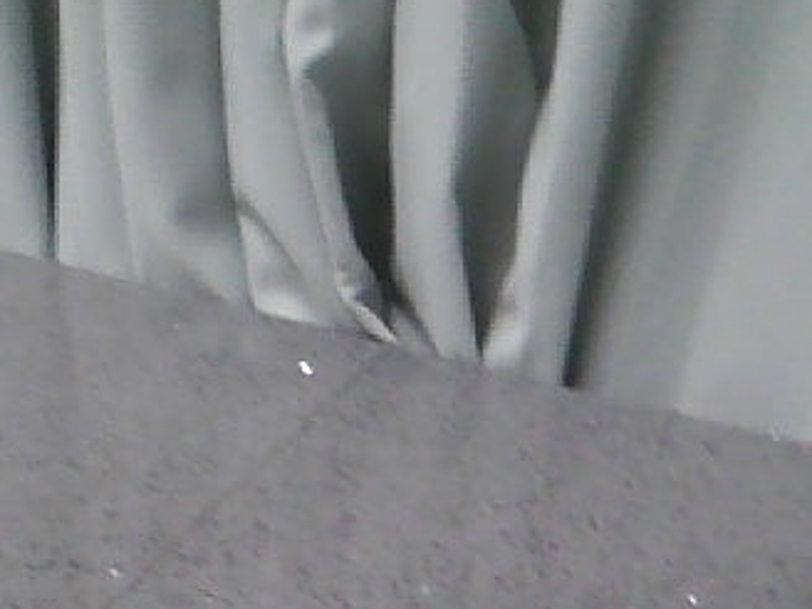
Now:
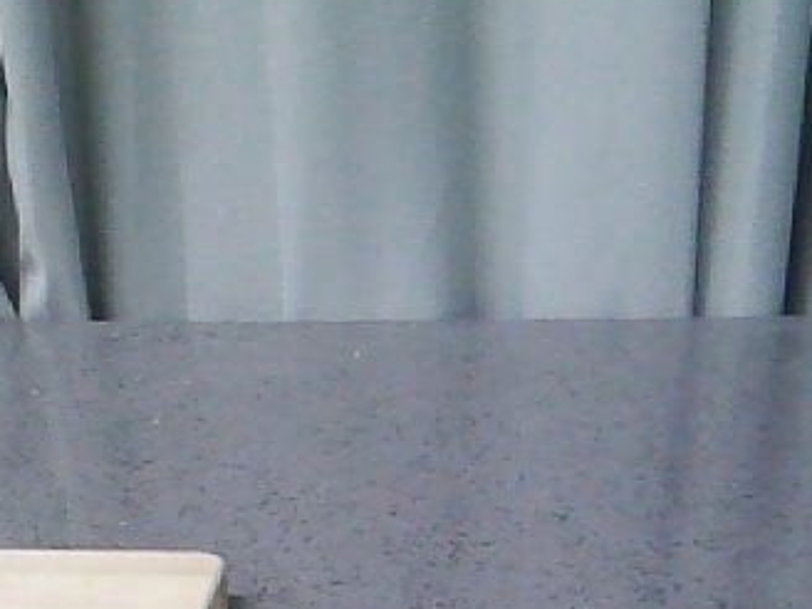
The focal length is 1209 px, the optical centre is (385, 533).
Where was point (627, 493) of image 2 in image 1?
out of view
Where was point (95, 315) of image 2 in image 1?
[568, 379]
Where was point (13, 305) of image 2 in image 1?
[478, 345]
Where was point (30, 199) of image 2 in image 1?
[535, 237]
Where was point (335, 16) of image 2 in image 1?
out of view
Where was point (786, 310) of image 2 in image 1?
out of view
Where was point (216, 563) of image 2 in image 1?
out of view
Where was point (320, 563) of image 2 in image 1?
out of view
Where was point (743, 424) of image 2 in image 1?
out of view
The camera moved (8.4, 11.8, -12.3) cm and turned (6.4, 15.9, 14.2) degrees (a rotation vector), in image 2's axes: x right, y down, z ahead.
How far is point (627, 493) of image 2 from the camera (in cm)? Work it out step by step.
Same point in image 1: out of view, so can't triangulate
Estimated depth ≈ 47.2 cm
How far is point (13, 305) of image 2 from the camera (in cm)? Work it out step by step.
Same point in image 1: (478, 345)
Lens distortion: small
With the camera's turn undone = (478, 345) rotated by (-6.4, -15.9, -14.2) degrees = (110, 503)
Disparity in y = 503 - 305 = 198 px
Pixels from centre = 503 - 533 = -30 px
Depth = (focal length × move down - pixels from centre × move ahead) / disparity = (1209 × 11.8 - (-30) × (-12.3)) / 198 = (14266.2 - 369) / 198 = 13897.2 / 198 = 70.2 cm
